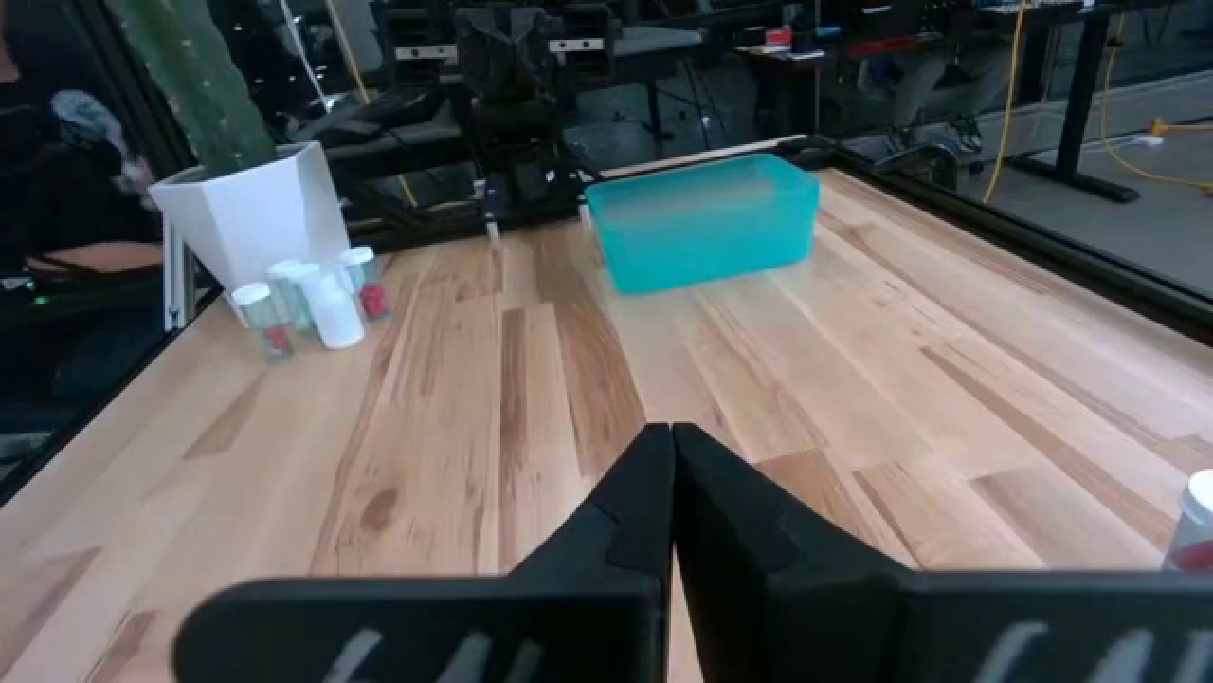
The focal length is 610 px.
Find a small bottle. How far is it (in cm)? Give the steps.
Location: (251, 296)
Endpoints: (246, 284), (283, 359)
Apparent size = sqrt((283 - 246)^2 + (359 - 284)^2) = 84 px
Actual size ≈ 6.4 cm
Distance = focal length * actual size / apparent size = 610 * 6.4 / 84 = 46.5 cm
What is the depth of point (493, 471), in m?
0.33
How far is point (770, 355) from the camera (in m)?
0.40
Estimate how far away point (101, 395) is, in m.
0.47
